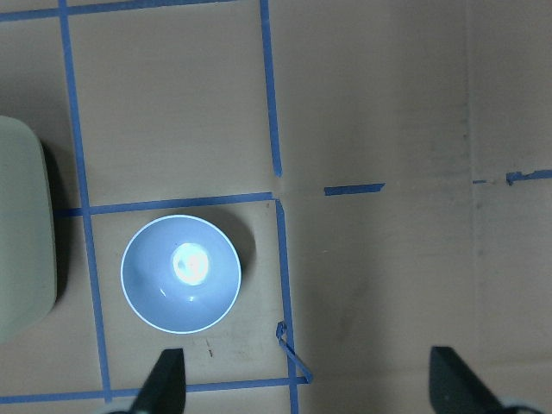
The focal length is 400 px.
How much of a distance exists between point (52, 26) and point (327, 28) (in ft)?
1.083

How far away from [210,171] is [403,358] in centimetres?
34.0

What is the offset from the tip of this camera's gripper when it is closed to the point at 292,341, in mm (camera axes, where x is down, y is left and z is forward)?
(114, -5, 347)

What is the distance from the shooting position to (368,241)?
0.495 meters

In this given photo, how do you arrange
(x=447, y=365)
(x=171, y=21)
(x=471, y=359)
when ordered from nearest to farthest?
(x=447, y=365) → (x=171, y=21) → (x=471, y=359)

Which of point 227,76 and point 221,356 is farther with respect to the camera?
point 221,356

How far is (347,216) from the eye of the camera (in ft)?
1.617

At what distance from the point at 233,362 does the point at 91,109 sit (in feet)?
1.185

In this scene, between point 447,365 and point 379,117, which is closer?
point 447,365

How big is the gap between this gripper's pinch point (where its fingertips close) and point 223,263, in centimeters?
33.9

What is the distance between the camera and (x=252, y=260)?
19.73 inches

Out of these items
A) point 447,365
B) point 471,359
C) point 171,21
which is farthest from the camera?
point 471,359

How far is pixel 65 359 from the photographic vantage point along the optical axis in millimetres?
512

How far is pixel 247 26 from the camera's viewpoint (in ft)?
1.558

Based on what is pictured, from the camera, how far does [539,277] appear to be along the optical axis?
0.496 metres

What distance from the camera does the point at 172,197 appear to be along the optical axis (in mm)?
495

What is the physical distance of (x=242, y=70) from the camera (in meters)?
0.479

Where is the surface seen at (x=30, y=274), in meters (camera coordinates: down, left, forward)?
(0.076, 0.276, 0.441)

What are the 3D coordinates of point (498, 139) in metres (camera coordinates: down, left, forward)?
(-0.081, -0.265, 0.481)

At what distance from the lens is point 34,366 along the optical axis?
0.513 metres

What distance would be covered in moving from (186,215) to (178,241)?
1.36 inches

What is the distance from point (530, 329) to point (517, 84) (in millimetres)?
305

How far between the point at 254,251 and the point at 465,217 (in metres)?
0.263

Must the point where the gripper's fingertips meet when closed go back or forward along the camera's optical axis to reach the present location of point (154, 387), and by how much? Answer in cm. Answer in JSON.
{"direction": "back", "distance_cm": 4.4}

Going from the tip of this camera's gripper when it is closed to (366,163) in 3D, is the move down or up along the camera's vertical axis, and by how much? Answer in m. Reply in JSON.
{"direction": "up", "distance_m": 0.111}

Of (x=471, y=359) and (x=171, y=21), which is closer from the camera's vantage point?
(x=171, y=21)

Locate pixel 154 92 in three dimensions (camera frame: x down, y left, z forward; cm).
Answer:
(-13.8, 15.1, 48.3)
